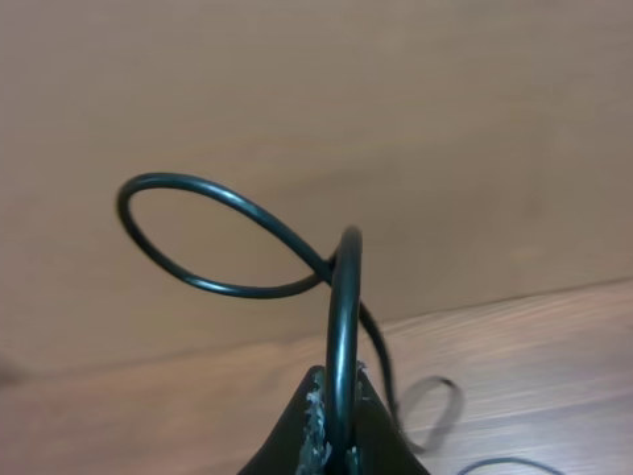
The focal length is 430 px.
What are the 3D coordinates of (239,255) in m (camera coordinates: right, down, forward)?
(-0.094, 0.022, 0.533)

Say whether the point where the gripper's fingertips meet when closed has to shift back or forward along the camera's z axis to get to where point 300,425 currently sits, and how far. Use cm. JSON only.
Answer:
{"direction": "back", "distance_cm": 2.8}

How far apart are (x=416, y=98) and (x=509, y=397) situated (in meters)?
0.397

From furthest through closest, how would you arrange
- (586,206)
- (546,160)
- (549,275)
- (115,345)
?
(115,345)
(549,275)
(586,206)
(546,160)

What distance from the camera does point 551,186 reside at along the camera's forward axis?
45.1cm

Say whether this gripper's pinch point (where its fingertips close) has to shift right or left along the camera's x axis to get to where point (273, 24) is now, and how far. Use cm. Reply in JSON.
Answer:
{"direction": "left", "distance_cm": 3.8}

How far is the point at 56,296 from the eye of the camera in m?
0.597

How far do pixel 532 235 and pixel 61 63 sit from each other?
0.513 meters

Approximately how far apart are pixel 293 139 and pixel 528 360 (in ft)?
1.396

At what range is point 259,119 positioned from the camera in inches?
15.52

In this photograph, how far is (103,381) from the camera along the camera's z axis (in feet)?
2.333

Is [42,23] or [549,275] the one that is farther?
[549,275]

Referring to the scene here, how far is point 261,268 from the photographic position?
55.0cm

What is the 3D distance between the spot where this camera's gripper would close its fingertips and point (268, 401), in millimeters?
560

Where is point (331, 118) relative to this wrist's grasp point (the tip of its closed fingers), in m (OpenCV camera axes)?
(0.009, -0.143, 0.297)

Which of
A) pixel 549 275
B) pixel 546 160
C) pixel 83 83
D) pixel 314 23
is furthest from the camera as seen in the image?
pixel 549 275

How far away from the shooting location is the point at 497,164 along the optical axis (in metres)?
0.429

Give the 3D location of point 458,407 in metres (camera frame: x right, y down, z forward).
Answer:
(0.184, 0.219, 0.542)

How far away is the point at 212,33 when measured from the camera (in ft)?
1.112

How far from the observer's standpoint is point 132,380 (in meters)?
0.698

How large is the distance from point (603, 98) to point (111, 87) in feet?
1.431

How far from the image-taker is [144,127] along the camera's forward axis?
0.403 meters

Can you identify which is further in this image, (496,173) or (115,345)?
(115,345)

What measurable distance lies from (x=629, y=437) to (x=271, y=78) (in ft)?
1.810

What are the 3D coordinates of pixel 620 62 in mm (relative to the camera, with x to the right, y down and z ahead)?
(261, -150, 350)

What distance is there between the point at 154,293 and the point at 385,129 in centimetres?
38.3

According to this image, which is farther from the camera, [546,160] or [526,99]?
[546,160]
